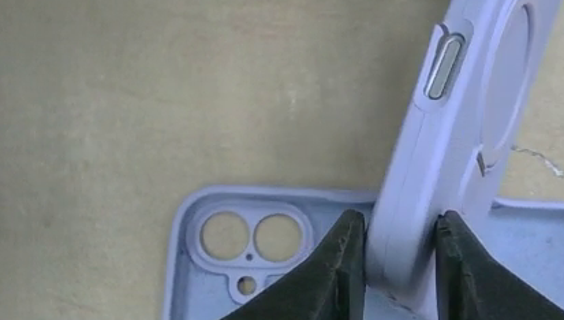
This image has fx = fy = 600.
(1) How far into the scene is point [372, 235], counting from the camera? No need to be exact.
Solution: It's about 14 centimetres away.
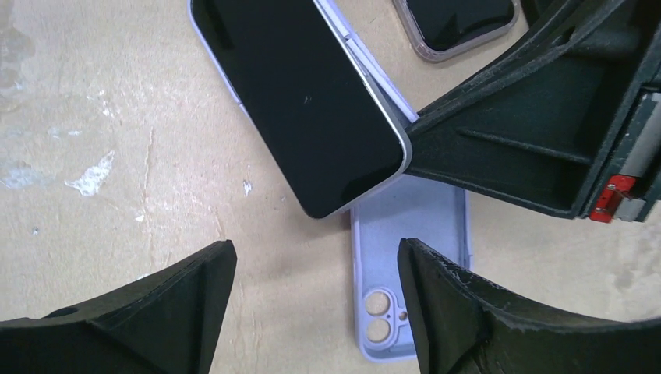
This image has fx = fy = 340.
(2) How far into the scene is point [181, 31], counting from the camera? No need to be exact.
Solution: It's about 20 centimetres away.
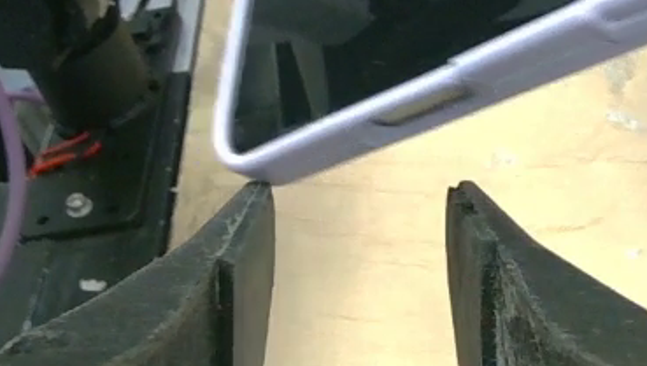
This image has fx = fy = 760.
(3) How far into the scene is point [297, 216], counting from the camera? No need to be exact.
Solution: It's about 41 centimetres away.
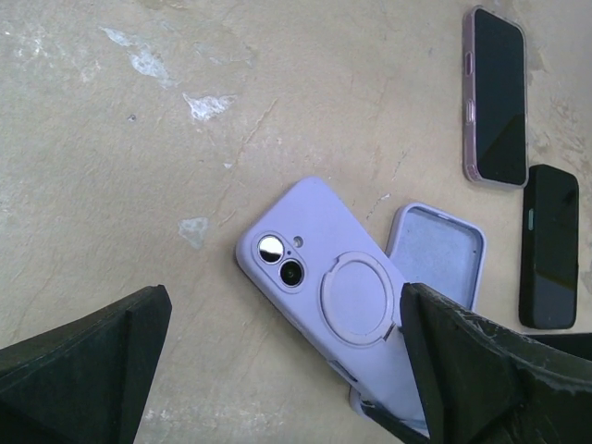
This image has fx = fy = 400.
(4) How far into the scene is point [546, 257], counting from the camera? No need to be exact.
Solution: It's about 35 centimetres away.
